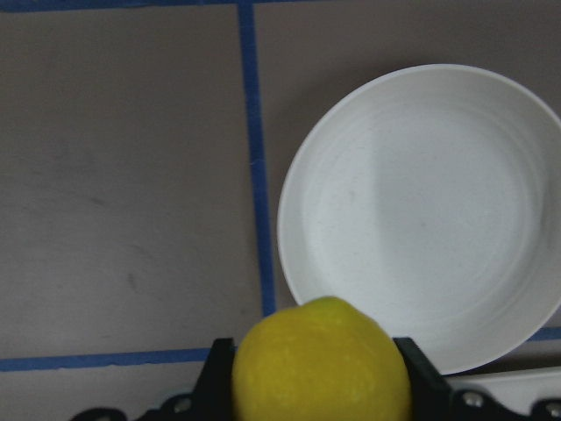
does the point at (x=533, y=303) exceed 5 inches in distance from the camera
Yep
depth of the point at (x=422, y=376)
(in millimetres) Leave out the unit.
123
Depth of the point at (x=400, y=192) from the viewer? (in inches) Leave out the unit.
11
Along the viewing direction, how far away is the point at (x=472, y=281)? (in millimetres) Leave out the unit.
284
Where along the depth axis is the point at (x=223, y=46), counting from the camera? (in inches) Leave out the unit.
10
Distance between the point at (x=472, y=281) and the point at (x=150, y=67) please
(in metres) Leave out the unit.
0.26
